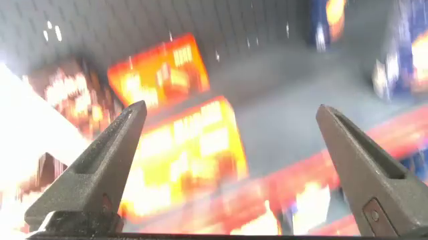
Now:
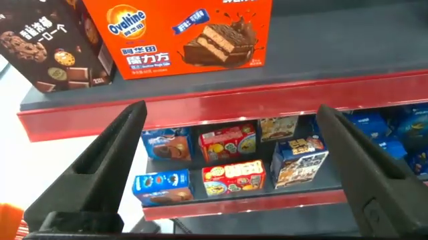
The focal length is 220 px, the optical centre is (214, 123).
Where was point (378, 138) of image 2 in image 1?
hidden
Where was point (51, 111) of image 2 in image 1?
out of view
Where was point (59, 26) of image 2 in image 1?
hidden
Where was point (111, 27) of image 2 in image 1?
hidden
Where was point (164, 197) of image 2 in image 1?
out of view
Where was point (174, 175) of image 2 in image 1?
out of view
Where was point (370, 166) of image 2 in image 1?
on the gripper
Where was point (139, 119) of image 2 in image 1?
on the gripper
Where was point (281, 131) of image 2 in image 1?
hidden
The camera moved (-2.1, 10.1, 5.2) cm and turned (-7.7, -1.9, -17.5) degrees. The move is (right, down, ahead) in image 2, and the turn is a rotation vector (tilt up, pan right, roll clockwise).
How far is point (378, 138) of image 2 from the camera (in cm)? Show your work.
Match in image 1: hidden, so can't triangulate
Depth by eye ≈ 48.7 cm
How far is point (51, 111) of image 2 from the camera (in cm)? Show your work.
Match in image 1: out of view, so can't triangulate
Depth by eye ≈ 24.4 cm
